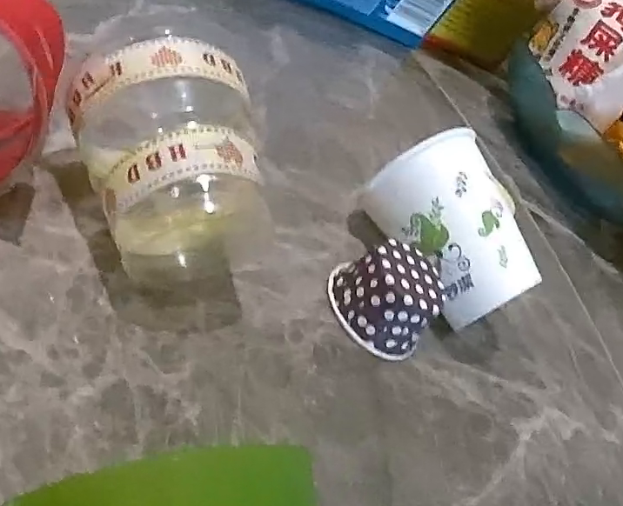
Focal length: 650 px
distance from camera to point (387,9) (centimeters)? 53.6 centimeters.
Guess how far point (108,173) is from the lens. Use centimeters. 20.3 centimeters.
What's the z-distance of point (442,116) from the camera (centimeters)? 50.0 centimeters.
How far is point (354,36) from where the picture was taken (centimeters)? 51.4 centimeters.
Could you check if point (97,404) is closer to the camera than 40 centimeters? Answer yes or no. Yes.
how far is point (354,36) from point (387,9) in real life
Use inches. 2.0 inches.
